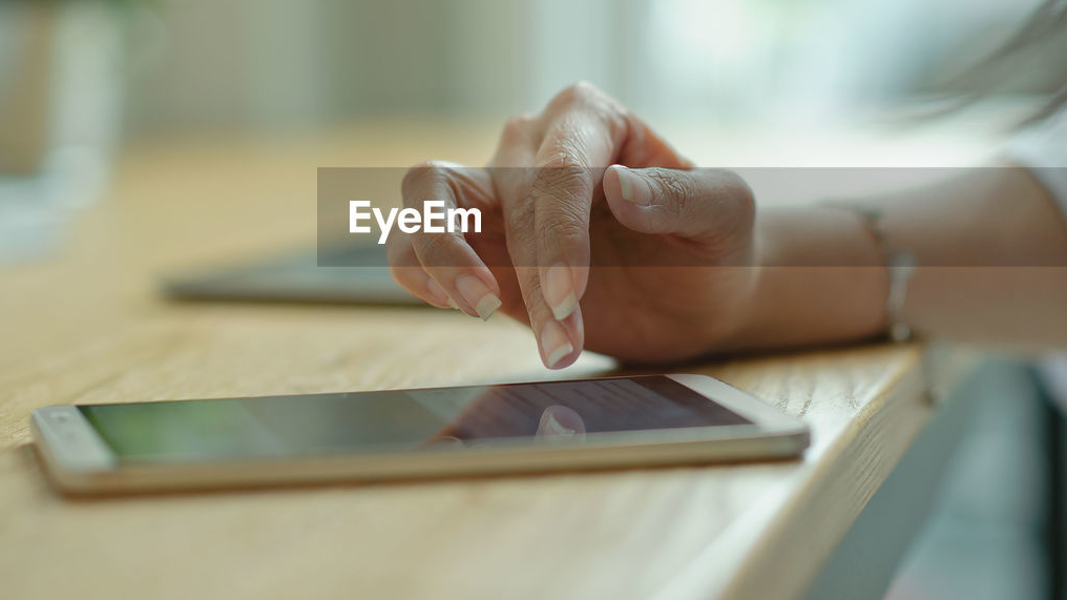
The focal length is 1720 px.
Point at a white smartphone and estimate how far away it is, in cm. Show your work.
Position in the image: (413, 434)
Edges: (42, 451), (795, 418)
Size in the image = √((795 − 42)² + (451 − 418)²) = 754 px
Physical size ≈ 15.2 cm
Distance from the camera = focal length × physical size ÷ size in the image = 1720 × 15.2 ÷ 754 = 34.7 cm
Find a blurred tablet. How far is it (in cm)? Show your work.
Position in the image: (298, 278)
Edges: (162, 284), (414, 297)
Size in the image = √((414 − 162)² + (297 − 284)²) = 252 px
Physical size ≈ 7.9 cm
Distance from the camera = focal length × physical size ÷ size in the image = 1720 × 7.9 ÷ 252 = 53.9 cm
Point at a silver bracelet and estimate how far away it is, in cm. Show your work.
Position in the image: (894, 268)
Edges: (869, 207), (911, 337)
Size in the image = √((911 − 869)² + (337 − 207)²) = 137 px
Physical size ≈ 3.7 cm
Distance from the camera = focal length × physical size ÷ size in the image = 1720 × 3.7 ÷ 137 = 46.5 cm
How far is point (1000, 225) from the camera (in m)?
0.496
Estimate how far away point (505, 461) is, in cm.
33.9
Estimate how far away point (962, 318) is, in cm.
47.5
